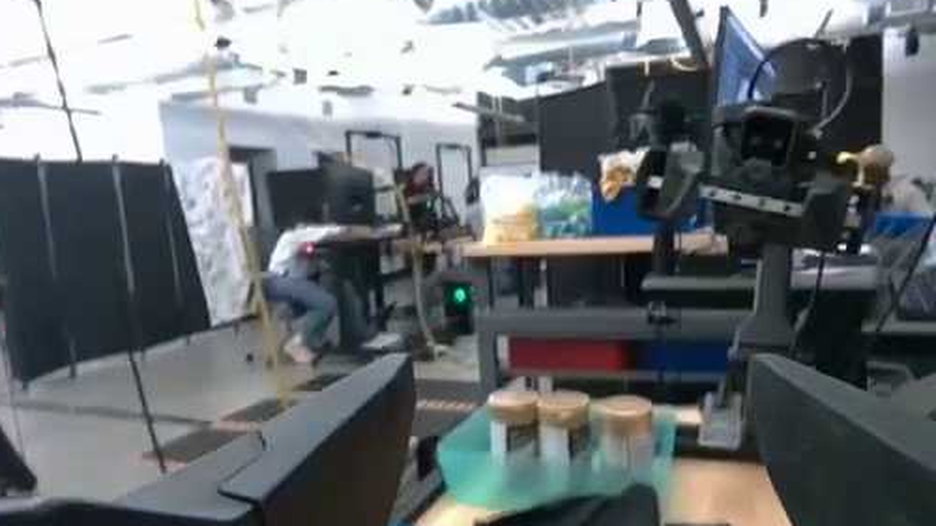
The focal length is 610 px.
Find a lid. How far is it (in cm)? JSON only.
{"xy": [510, 401], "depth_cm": 69.0}
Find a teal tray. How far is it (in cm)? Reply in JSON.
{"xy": [519, 483], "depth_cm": 65.4}
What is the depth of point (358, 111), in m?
5.418
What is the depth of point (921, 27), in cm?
488.1
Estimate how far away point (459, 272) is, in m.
5.081
